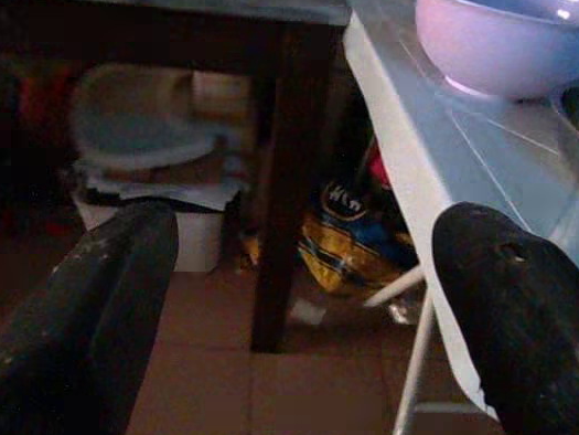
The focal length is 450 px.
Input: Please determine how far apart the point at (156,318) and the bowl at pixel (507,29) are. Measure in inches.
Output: The distance is about 10.3 inches.
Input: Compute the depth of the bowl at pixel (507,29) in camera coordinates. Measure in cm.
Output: The camera is 25.9 centimeters from the bowl at pixel (507,29).
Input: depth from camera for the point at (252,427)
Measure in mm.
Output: About 814 millimeters from the camera.
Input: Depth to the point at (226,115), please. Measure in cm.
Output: 101.9 centimeters or so.
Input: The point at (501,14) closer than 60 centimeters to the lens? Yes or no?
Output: yes
